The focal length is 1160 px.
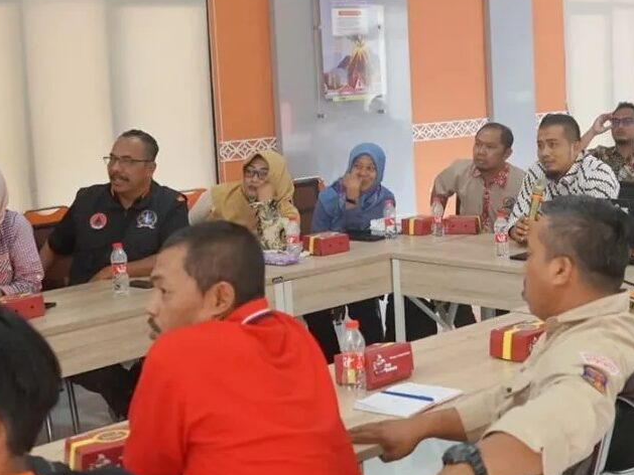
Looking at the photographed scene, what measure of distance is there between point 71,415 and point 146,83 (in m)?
2.85

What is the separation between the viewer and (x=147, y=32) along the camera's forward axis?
723 cm

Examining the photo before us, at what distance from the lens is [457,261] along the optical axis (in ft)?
15.2

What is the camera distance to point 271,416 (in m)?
1.76

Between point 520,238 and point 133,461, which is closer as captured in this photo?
point 133,461

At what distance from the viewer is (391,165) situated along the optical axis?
8.62m

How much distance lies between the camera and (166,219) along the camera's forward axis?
4738 millimetres

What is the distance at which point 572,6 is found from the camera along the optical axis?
10.3 meters

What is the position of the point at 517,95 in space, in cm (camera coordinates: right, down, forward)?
(168, -119, 960)

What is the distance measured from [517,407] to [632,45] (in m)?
9.78

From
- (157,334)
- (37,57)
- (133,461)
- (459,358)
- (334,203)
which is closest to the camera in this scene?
(133,461)

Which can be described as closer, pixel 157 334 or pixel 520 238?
pixel 157 334

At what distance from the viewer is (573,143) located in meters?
4.94

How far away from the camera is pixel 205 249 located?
6.60 feet

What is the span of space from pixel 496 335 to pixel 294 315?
5.26 feet

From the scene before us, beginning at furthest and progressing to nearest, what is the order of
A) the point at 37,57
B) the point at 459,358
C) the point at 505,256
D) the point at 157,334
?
the point at 37,57 > the point at 505,256 > the point at 459,358 > the point at 157,334

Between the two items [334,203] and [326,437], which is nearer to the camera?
[326,437]

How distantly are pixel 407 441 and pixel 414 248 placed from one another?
2863 mm

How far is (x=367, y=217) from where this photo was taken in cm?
565

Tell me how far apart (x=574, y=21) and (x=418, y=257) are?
6.11 m

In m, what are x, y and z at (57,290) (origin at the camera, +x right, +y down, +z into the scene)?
(-0.96, 0.20, 4.36)

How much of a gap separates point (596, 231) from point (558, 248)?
0.07m

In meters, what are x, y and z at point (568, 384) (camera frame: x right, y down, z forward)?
(0.40, 0.24, 1.84)
